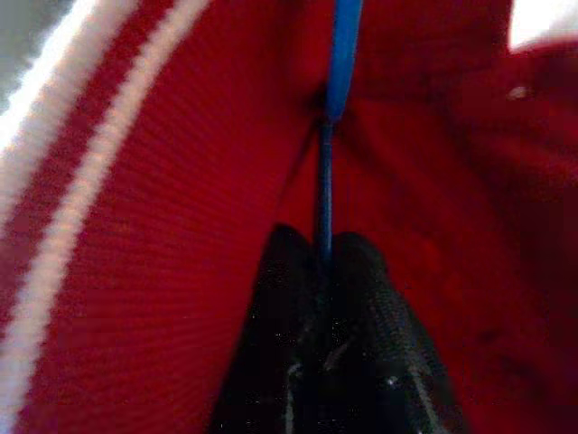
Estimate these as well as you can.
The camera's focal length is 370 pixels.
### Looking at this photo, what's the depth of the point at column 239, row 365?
Somewhere near 5.6 centimeters.

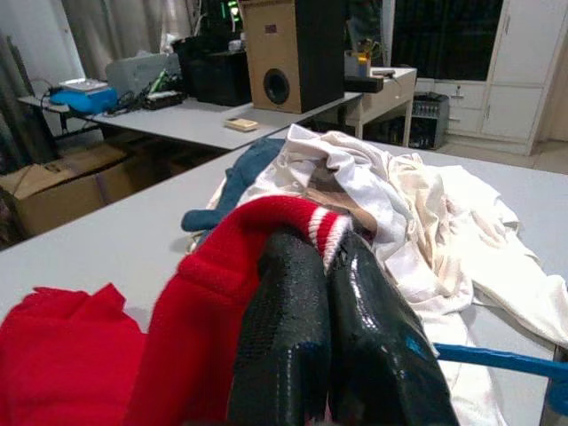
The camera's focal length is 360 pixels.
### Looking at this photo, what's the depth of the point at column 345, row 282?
Somewhere near 6.8 centimeters.

